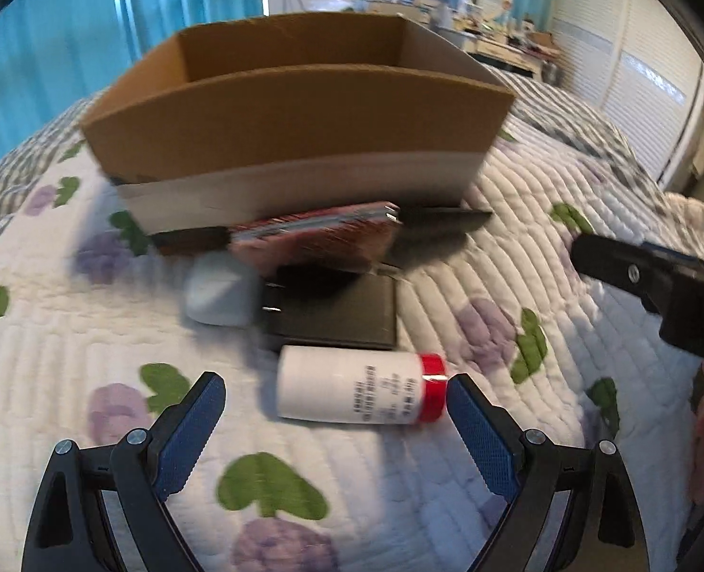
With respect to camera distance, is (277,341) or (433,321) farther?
(433,321)

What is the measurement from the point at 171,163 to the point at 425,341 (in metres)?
0.161

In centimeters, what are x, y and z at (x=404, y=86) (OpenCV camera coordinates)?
(2.4, -8.5, 10.3)

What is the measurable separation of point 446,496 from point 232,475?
0.098 m

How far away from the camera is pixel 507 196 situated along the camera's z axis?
0.670ft

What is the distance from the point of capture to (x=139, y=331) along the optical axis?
0.134 metres

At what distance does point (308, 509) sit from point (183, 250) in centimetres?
16.4

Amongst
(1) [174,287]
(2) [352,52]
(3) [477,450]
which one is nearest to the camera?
(3) [477,450]

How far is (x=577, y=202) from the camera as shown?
19.3cm

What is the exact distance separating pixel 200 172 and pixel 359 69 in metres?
0.083

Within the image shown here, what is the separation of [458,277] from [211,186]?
15.5cm

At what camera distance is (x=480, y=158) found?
149mm

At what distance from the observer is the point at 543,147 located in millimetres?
237

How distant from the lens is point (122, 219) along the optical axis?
162mm

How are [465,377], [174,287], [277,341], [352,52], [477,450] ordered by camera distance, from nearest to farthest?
[477,450]
[465,377]
[277,341]
[174,287]
[352,52]

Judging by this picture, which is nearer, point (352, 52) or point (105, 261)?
point (105, 261)

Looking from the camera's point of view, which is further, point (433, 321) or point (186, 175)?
point (433, 321)

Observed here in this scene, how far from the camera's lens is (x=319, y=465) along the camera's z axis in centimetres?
11.3

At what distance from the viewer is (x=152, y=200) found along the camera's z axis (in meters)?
0.121

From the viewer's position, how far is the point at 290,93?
96mm

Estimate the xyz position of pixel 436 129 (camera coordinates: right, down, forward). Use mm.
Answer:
(43, -77, 126)

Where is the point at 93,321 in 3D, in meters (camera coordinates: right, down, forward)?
(-0.151, 0.020, 0.121)

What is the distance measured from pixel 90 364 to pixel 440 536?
19.5 cm
